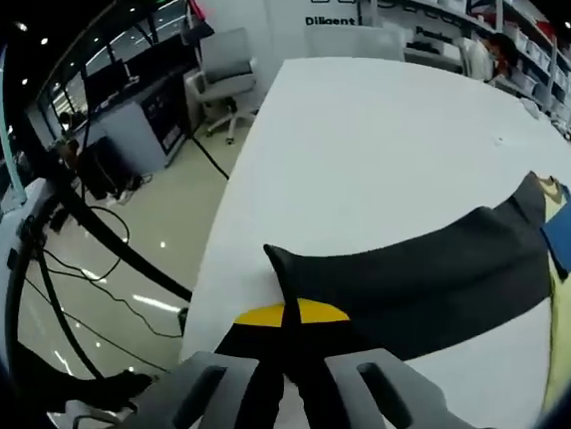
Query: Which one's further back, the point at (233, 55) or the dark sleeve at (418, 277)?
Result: The point at (233, 55).
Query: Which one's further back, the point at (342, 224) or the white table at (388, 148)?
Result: The white table at (388, 148).
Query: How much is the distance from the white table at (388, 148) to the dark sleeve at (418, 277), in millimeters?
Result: Approximately 175 mm.
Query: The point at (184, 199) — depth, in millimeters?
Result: Approximately 1397 mm.
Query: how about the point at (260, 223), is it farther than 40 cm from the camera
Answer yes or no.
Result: No.
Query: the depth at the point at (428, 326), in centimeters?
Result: Approximately 10.6 cm.
